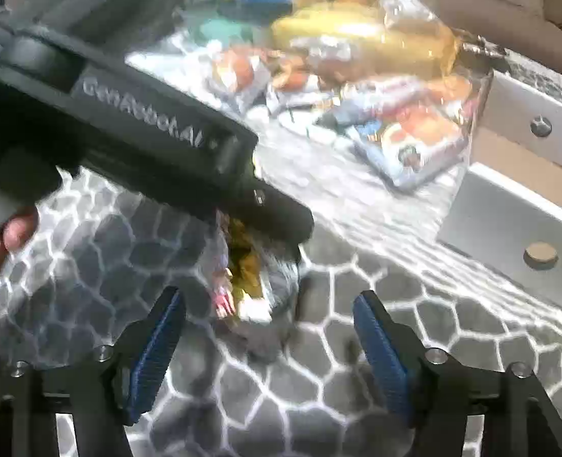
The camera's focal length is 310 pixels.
The actual distance between the spot at pixel (275, 294) and the spot at pixel (81, 215) is close to 7.8 in.
The actual distance between the spot at pixel (400, 116) and the spot at pixel (221, 330) is close to 8.1 in.
The actual distance between the spot at pixel (420, 227) and the spot at pixel (411, 395) is close to 6.1 in.
The spot at pixel (400, 116) has a depth from the camera of 9.0 in.
Seen from the camera, the spot at pixel (275, 294) lies at a depth of 5.4 in.
The image puts the spot at pixel (411, 395) at a depth of 2.7 in.
Relative to the camera, the spot at pixel (420, 227) sits at a depth of 8.0 in.
Measured from the camera, the spot at pixel (180, 231) sits behind the spot at pixel (221, 330) by 1.8 in.
